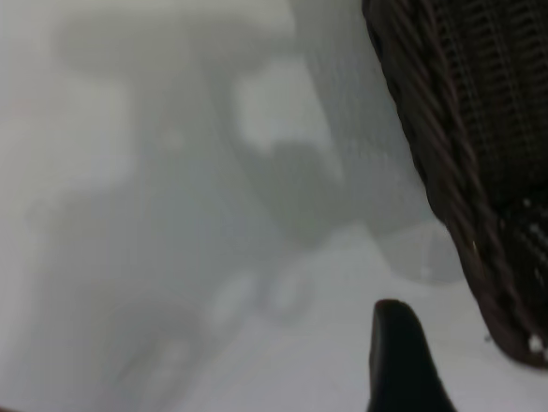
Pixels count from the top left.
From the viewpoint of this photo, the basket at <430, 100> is 7.8 inches away.
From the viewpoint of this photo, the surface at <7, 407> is 11.4 inches away.
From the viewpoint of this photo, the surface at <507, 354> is 8.6 inches away.
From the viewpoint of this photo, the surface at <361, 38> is 11.5 inches away.
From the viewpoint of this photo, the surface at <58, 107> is 10.8 inches away.
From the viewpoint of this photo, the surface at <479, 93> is 11.7 inches away.
